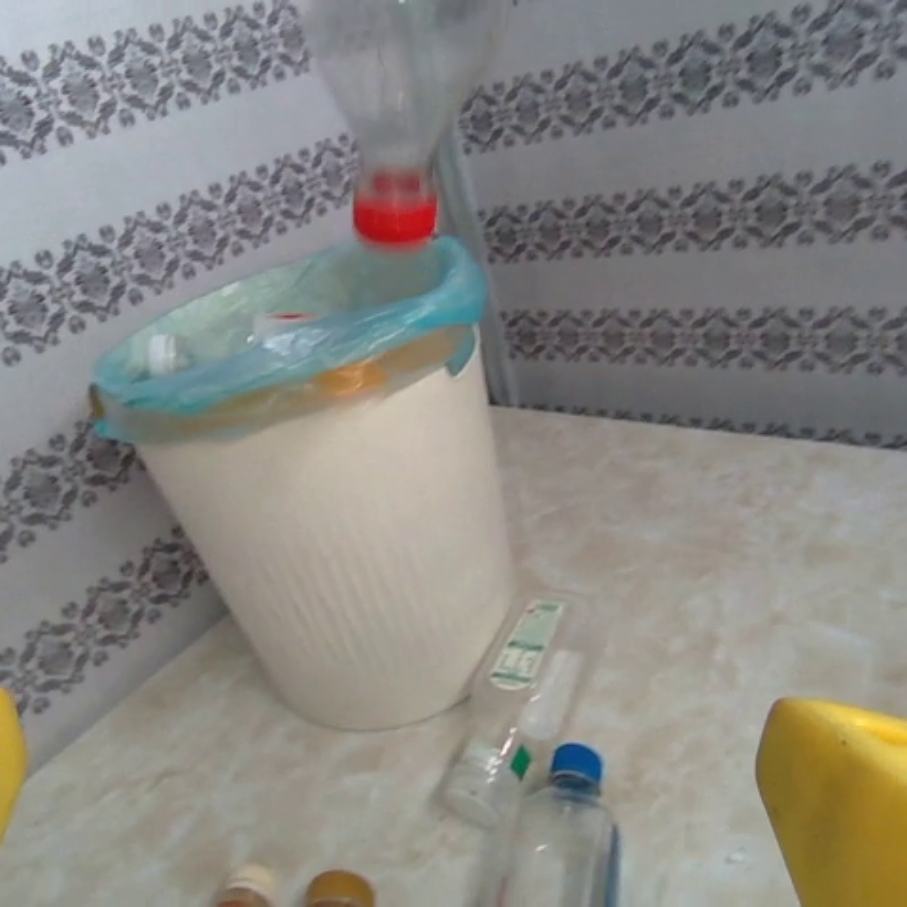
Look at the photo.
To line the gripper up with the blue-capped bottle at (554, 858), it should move 97 mm right and 327 mm down.
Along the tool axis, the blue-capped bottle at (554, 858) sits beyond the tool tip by 217 mm.
